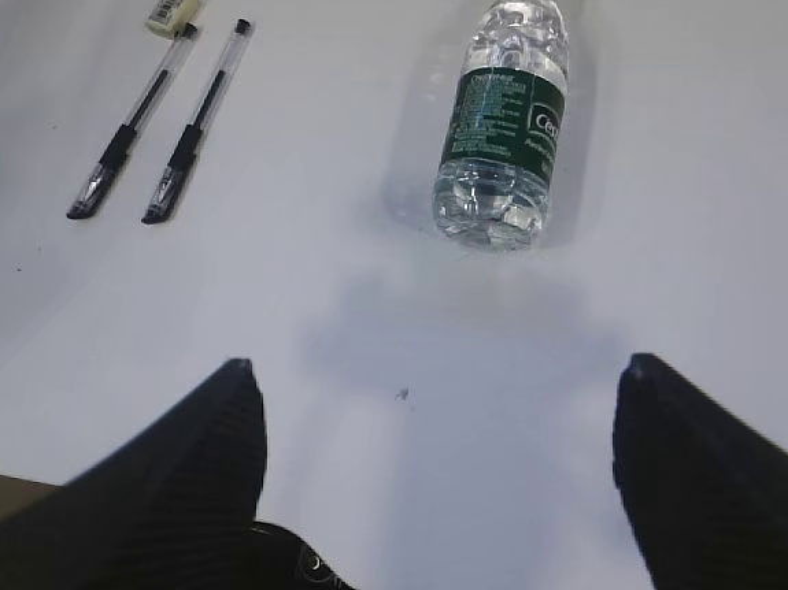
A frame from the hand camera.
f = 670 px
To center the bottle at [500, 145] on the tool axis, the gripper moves 37 millimetres right and 24 millimetres down.
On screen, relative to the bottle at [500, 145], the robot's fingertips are lower.
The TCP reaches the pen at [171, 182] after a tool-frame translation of 157 millimetres left, 70 millimetres down and 300 millimetres forward.
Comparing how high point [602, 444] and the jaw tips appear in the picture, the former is lower.
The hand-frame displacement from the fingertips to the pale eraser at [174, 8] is 168 millimetres left, 24 millimetres up and 386 millimetres forward.
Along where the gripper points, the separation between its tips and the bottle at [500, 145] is 223 millimetres.
